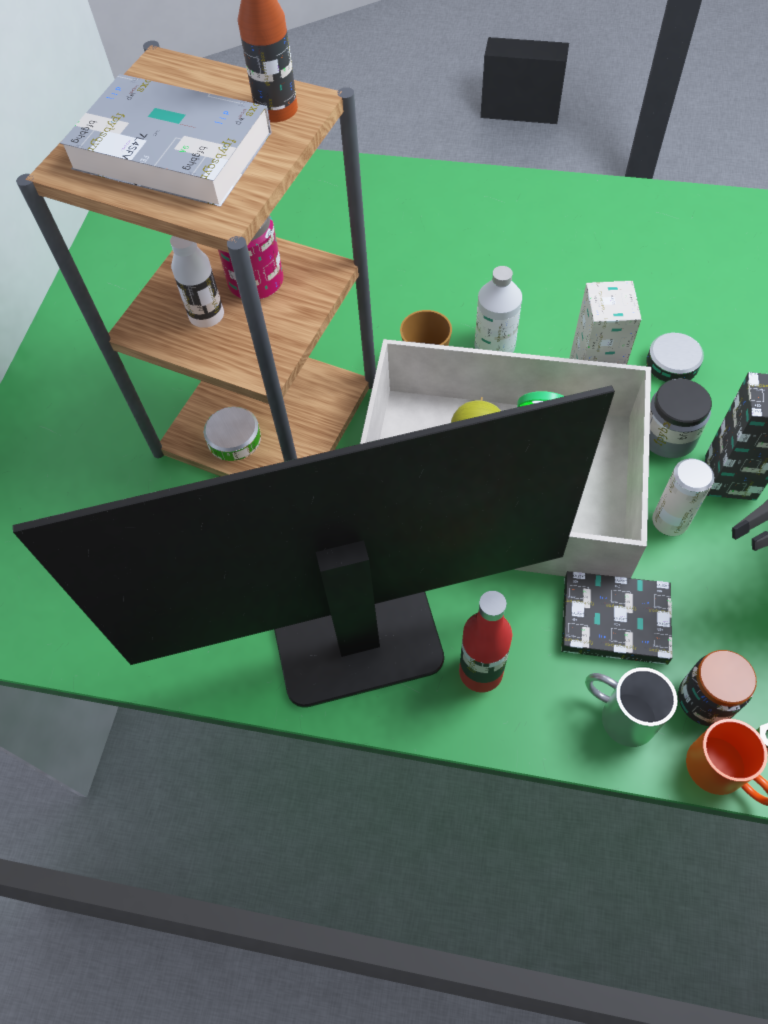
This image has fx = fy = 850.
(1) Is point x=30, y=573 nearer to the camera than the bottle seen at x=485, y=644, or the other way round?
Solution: bottle seen at x=485, y=644
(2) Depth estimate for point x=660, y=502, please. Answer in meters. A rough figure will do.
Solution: 1.2
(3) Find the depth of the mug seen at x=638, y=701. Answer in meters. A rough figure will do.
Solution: 1.1
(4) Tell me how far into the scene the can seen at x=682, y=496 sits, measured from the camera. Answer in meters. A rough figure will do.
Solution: 1.2
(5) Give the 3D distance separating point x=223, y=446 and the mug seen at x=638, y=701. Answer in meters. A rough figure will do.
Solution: 0.7
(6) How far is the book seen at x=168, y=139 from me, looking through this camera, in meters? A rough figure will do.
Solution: 0.9
